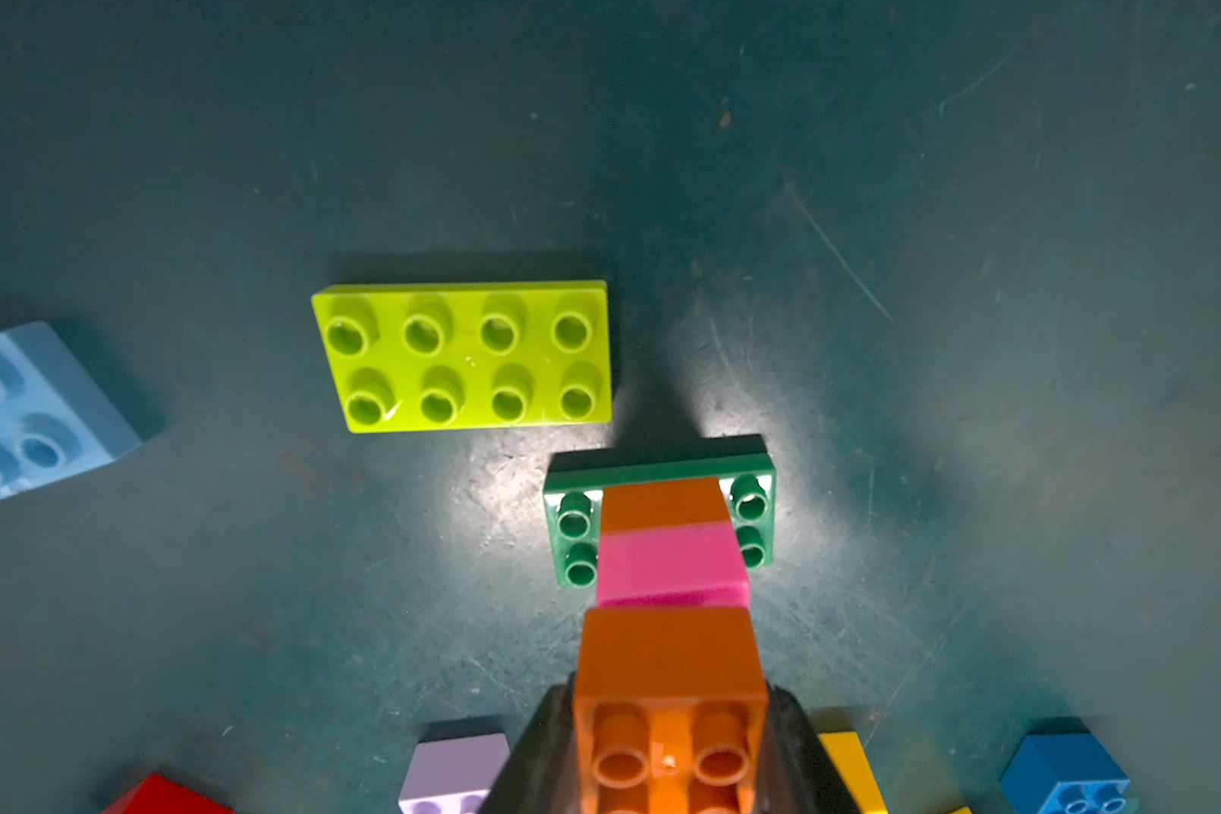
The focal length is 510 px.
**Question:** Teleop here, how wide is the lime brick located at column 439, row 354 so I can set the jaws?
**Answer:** Somewhere near 3 cm.

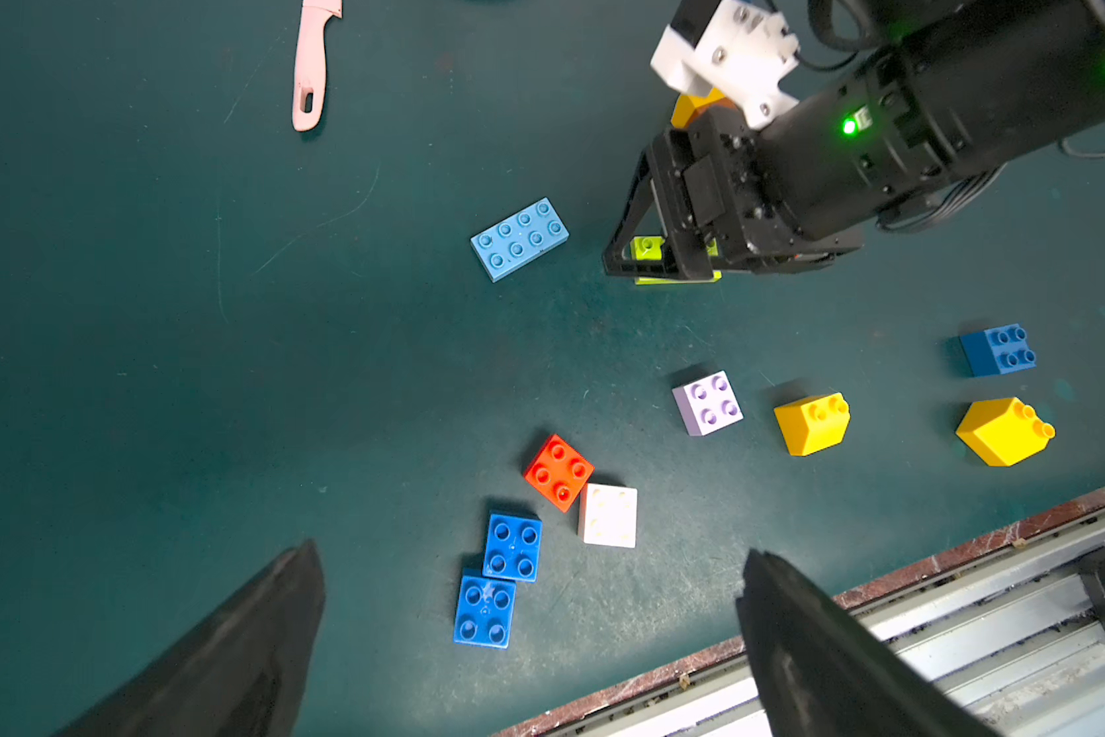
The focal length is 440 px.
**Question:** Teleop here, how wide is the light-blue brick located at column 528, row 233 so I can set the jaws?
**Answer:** Somewhere near 3 cm.

